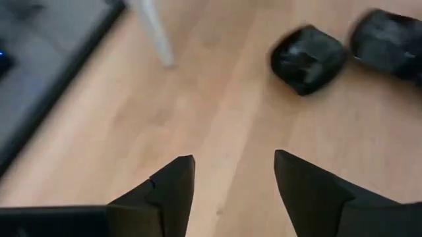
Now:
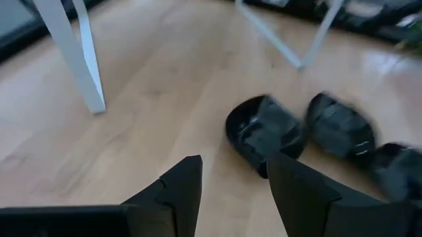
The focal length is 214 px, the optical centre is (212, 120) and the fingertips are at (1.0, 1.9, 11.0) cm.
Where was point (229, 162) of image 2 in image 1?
[274, 91]
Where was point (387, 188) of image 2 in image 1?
out of view
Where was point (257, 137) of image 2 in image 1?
[299, 65]
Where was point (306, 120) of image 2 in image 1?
[349, 42]
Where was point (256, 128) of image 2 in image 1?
[297, 58]
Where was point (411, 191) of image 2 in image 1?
out of view
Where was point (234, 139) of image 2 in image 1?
[277, 70]
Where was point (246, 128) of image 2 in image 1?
[286, 58]
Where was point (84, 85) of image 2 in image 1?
[154, 44]
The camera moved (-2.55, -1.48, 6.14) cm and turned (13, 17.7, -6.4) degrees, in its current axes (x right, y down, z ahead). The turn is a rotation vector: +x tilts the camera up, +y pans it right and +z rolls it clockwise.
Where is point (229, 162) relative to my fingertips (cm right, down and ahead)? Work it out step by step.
In image 1: (274, 91)
Lens distortion: small
Corrected for the turn = (274, 91) rotated by (-13, -17.7, 6.4) degrees = (206, 143)
Parallax in x = 206 - 229 = -23 px
Pixels from centre = 206 - 212 = -6 px
Depth = (focal length * move right - pixels from centre * move ahead) / parallax = (214 * (-2.55) - (-6) * 6.14) / (-23) = (-545.7 - (-36.84)) / (-23) = -508.86 / (-23) = 22.1 cm
Right of the camera = (x - centre x) * depth / focal length = (229 - 212) * 22.1 / 214 = 1.8 cm
Down from the camera = (y - centre y) * depth / focal length = (162 - 120) * 22.1 / 214 = 4.3 cm
Offset = (right, down, depth) - fingertips = (1.8, 4.3, 22.1) - (1.0, 1.9, 11.0) = (0.8, 2.4, 11.1) cm
Between the fingers? no
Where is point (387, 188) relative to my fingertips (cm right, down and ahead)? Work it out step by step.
In image 1: out of view, so can't triangulate
Depth by eye: about 20.5 cm
Right of the camera: about 16.9 cm
Down from the camera: about 6.6 cm
Offset = (right, down, depth) - fingertips = (16.9, 6.6, 20.5) - (1.0, 1.9, 11.0) = (15.9, 4.7, 9.5) cm
Between the fingers? no
